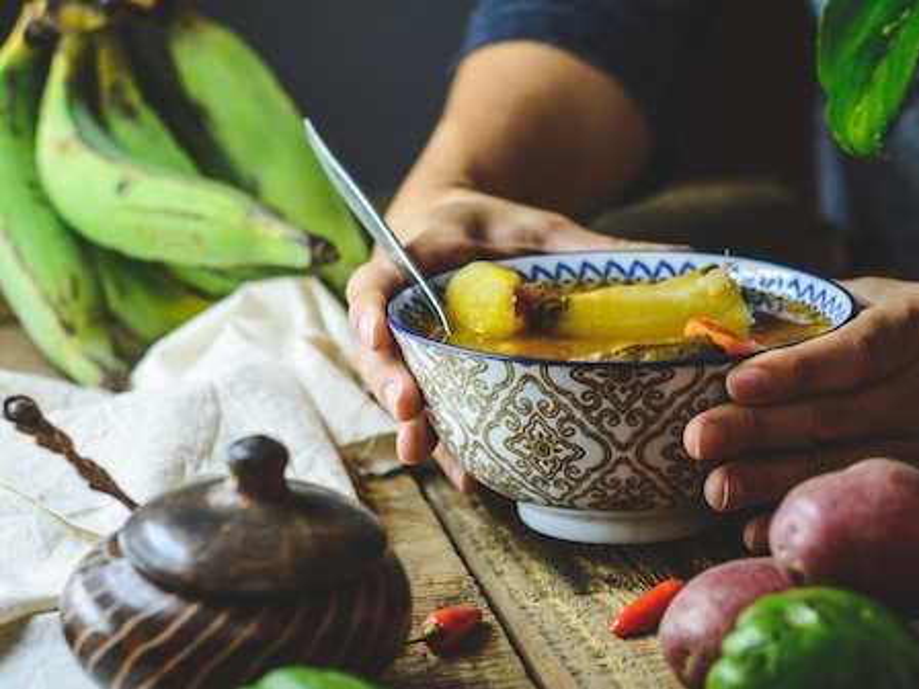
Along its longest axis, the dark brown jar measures 94 millimetres.
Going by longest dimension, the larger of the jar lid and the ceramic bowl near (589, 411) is the ceramic bowl.
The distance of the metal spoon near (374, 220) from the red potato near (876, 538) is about 297 millimetres.
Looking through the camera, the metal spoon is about 812 millimetres away.
